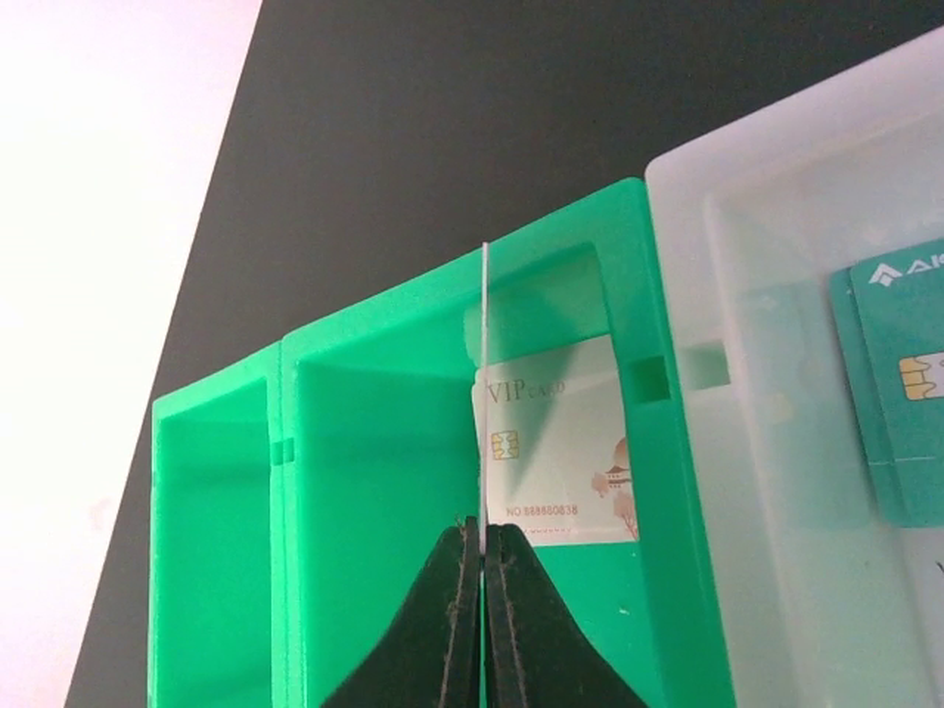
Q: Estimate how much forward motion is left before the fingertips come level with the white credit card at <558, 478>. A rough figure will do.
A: about 7 cm
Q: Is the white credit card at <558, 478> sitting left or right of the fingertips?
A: right
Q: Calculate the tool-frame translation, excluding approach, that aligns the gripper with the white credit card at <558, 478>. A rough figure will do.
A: right 2 cm; down 4 cm
